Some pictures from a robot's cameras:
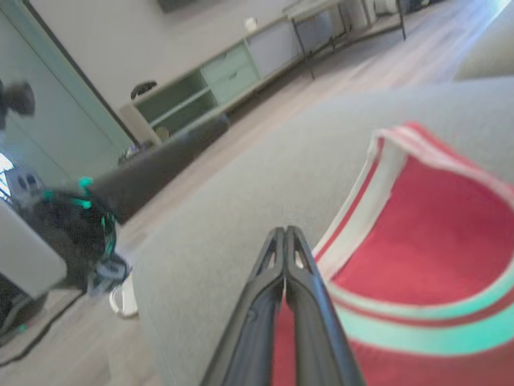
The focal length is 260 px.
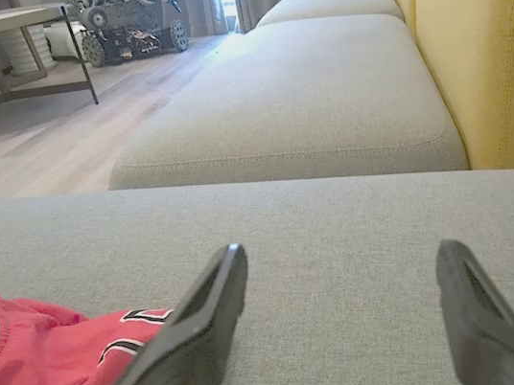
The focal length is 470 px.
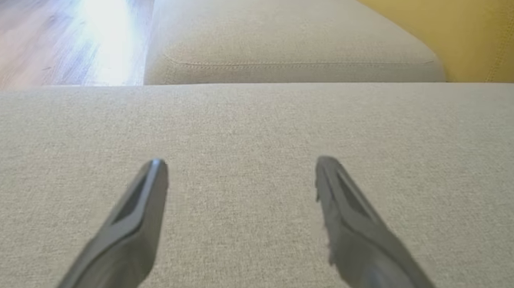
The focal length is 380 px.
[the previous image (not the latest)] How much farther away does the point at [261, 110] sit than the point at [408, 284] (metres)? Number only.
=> 0.48
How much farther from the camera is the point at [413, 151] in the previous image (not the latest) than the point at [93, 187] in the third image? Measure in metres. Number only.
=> 0.39
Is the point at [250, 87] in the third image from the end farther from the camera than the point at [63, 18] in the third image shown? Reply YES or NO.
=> YES
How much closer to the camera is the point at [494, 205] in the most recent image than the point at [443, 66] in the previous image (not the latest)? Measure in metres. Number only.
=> 0.60
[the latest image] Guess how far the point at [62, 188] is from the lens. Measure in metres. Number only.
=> 0.28
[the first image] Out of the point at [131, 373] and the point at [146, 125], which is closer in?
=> point at [131, 373]
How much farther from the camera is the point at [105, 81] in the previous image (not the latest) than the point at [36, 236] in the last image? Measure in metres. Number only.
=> 2.73
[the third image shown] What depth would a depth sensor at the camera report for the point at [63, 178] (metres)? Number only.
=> 0.29
